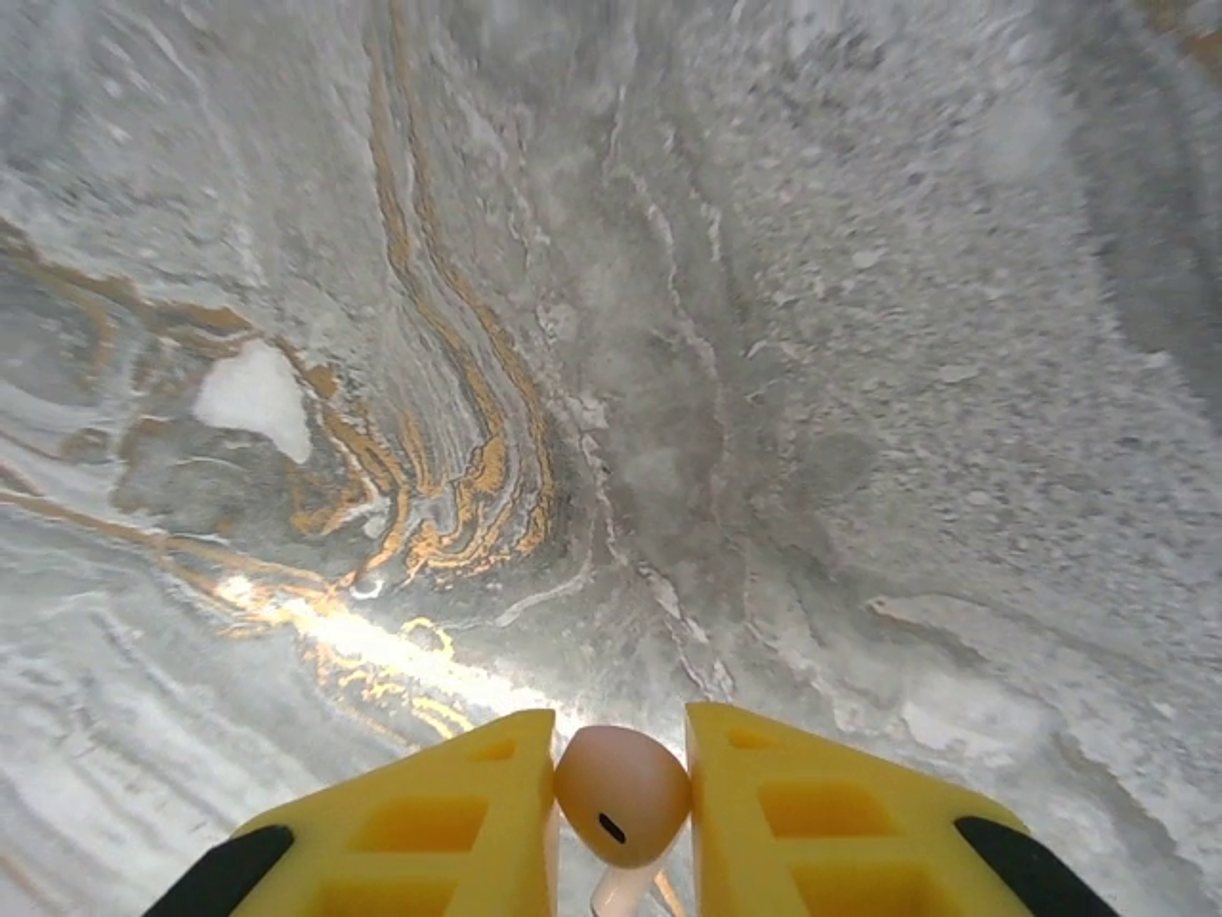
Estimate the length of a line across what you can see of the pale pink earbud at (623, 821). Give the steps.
Actual size ≈ 1.3 cm
Edges: (568, 821), (684, 821)
Size in the image = 684 − 568 = 116 px
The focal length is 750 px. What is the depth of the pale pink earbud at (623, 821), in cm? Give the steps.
Depth = focal length × actual size ÷ size in the image = 750 × 1.3 ÷ 116 = 8.4 cm
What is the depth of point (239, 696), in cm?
13.8
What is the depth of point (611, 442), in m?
0.123
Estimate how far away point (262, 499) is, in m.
0.130
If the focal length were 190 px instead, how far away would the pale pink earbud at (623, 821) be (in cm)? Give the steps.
Depth = focal length × actual size ÷ size in the image = 190 × 1.3 ÷ 116 = 2.1 cm
